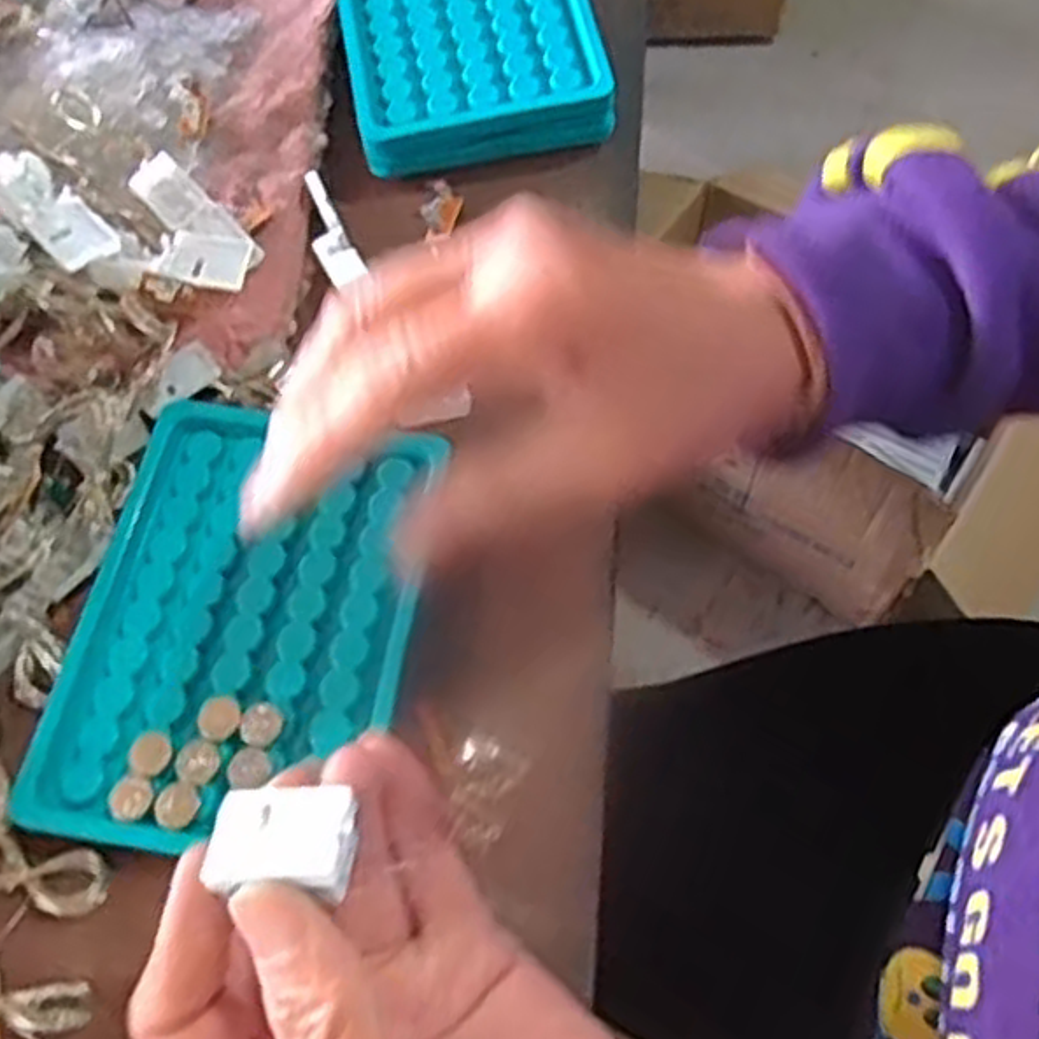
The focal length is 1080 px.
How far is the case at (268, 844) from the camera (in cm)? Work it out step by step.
Endpoints: (207, 843), (357, 843)
Physical span ≈ 3.0 cm
Span in pixels = 357 − 207 = 150 px
Distance from the camera = focal length × physical span ÷ span in pixels = 1080 × 3.0 ÷ 150 = 21.6 cm
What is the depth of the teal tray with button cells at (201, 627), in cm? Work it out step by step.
Endpoints: (261, 412), (172, 858)
Physical span ≈ 13.3 cm
Span in pixels = √((261 − 172)² + (858 − 412)²) = 455 px
Distance from the camera = focal length × physical span ÷ span in pixels = 1080 × 13.3 ÷ 455 = 31.6 cm
